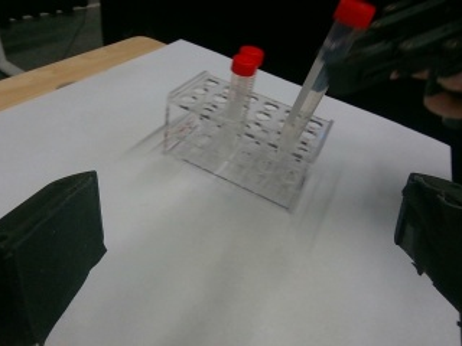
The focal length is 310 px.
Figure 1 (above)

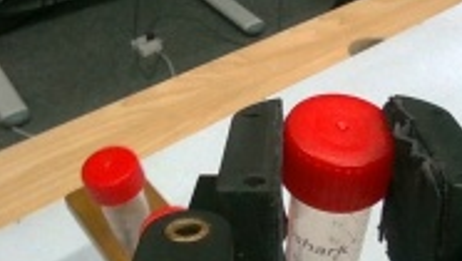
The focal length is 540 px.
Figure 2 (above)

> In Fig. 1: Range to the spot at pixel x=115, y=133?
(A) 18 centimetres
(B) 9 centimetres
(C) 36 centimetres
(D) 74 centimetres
(C) 36 centimetres
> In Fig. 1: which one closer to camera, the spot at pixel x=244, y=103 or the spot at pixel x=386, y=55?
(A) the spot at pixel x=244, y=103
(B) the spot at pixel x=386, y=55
(B) the spot at pixel x=386, y=55
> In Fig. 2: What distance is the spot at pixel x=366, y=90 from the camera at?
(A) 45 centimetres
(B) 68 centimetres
(A) 45 centimetres
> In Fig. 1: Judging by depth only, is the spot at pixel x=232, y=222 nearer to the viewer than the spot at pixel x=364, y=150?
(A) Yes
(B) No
(A) Yes
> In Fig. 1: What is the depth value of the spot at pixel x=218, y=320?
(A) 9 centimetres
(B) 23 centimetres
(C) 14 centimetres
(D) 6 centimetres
(B) 23 centimetres
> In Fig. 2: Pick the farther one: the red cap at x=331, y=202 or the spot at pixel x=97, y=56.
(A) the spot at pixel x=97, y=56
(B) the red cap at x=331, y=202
(A) the spot at pixel x=97, y=56
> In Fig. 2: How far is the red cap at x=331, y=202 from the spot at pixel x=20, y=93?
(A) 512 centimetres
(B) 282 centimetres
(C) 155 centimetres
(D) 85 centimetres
(C) 155 centimetres
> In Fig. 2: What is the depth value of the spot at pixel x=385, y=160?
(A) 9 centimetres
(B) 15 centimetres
(A) 9 centimetres
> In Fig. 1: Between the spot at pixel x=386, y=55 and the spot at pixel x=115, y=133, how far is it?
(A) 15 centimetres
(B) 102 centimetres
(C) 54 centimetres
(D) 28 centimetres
(D) 28 centimetres
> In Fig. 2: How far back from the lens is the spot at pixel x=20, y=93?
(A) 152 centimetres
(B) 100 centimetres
(A) 152 centimetres
